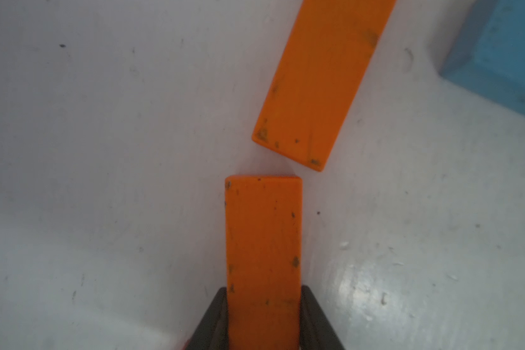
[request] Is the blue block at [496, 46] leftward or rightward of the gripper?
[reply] Right
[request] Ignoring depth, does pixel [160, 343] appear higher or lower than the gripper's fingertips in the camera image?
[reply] Lower
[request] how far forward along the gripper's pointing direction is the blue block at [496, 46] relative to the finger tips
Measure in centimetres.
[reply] Approximately 1.5 cm
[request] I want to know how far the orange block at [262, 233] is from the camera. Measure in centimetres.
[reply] Approximately 7.7 cm
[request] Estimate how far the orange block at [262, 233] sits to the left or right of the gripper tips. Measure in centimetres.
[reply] 0.4 cm to the right
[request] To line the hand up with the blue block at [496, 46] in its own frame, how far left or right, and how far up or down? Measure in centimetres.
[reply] 7.7 cm to the right and 9.2 cm up
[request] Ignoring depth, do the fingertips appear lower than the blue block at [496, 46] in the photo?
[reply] Yes
